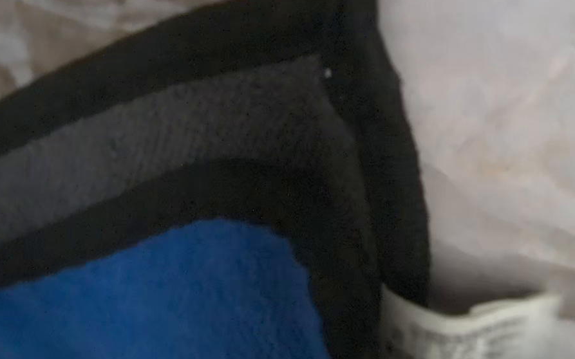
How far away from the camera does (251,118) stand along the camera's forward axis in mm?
80

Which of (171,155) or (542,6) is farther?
(171,155)

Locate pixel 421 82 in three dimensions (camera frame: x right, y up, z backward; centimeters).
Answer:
(2.2, 1.5, -6.8)

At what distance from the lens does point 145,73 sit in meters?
0.08

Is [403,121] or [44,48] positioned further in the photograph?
[44,48]

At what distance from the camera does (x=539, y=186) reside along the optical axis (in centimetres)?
6.6

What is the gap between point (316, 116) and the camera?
0.07m

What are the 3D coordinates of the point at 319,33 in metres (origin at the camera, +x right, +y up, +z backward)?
(0.006, 0.022, -0.070)

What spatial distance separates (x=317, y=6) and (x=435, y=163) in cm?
3.1

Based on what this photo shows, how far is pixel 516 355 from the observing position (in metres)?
0.07

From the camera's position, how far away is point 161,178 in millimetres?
90

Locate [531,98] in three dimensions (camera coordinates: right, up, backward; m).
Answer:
(0.038, 0.012, -0.062)

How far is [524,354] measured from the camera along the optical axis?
0.248 ft

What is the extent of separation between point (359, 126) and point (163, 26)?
39 mm

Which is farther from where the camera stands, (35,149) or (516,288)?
(35,149)

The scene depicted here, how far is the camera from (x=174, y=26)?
80mm

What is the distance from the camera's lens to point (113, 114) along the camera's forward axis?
0.09m

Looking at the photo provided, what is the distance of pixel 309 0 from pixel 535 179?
0.151 ft

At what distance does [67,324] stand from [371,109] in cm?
8.6
